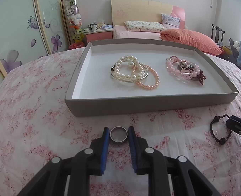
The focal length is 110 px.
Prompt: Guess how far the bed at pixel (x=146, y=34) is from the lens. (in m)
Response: 1.321

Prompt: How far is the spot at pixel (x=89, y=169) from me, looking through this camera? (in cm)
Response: 6.1

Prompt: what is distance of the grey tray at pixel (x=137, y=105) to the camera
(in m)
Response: 0.128

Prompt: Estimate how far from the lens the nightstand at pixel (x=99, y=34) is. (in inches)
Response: 61.2

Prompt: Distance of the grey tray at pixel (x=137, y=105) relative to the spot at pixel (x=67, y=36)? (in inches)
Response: 87.9

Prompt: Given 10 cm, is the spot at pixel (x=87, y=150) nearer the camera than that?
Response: yes

